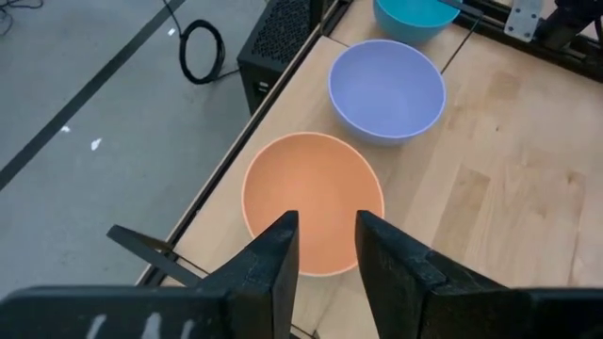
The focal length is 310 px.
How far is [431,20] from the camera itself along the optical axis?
1.770 ft

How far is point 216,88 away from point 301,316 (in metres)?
1.33

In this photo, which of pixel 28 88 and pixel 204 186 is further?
pixel 28 88

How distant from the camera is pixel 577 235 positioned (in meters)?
0.44

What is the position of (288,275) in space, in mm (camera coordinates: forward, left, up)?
(73, 4, -25)

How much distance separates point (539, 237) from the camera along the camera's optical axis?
439mm

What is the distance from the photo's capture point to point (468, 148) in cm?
48.8

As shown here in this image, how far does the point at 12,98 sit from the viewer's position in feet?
4.63

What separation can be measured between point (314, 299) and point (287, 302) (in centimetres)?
30.9

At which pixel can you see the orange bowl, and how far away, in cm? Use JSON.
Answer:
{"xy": [314, 200], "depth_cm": 36.2}

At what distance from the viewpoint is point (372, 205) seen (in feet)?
1.08

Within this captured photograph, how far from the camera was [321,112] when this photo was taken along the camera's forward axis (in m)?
0.46

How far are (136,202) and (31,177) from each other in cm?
47.0

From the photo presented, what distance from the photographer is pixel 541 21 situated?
0.57m

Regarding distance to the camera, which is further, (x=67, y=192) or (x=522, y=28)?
(x=67, y=192)

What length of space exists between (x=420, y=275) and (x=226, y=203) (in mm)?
360

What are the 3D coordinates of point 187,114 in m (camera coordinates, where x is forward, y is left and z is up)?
(1.420, 0.546, 0.273)

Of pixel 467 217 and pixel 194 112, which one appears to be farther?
pixel 194 112
